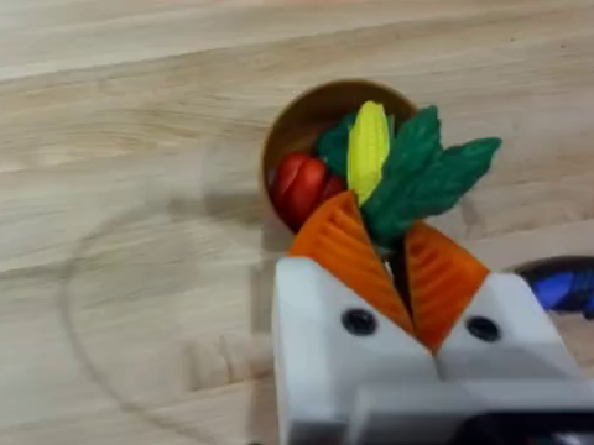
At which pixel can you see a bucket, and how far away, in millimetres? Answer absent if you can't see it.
(293, 118), 446 millimeters
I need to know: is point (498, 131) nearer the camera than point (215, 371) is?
No.
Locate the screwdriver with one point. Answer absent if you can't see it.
absent
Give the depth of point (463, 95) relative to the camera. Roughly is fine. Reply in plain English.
The camera is 517 millimeters from point (463, 95).
